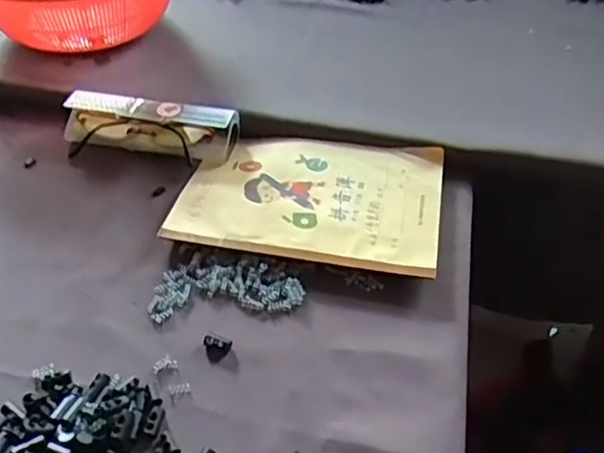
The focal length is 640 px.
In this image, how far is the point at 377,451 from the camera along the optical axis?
0.380 meters

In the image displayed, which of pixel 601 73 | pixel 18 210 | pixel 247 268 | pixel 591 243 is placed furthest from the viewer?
pixel 601 73

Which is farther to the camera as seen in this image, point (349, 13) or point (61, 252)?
point (349, 13)

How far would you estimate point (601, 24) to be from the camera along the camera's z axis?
28.19 inches

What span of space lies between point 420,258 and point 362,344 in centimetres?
8.0

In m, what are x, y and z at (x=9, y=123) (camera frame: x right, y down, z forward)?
(-0.275, -0.097, 0.599)

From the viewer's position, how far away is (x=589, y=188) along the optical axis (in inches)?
21.57

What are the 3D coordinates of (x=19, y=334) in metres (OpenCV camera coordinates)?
(-0.193, 0.074, 0.436)

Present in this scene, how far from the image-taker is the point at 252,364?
421 mm

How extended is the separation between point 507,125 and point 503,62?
10.0cm

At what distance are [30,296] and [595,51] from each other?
24.86 inches

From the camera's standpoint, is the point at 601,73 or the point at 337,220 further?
the point at 601,73

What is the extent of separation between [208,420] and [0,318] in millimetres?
171

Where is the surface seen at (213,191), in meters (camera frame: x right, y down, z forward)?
(-0.073, -0.029, 0.525)

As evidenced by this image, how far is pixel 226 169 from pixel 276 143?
0.054 metres

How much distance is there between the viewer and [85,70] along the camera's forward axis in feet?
2.141

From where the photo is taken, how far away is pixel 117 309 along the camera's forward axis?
453mm

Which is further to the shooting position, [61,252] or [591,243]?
[591,243]

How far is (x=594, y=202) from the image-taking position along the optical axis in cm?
55.9

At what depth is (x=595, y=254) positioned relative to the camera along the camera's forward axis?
2.051 ft

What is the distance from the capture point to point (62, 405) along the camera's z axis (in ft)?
1.276

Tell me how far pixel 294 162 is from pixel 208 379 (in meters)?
0.213

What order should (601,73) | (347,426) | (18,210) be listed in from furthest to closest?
(601,73) → (18,210) → (347,426)
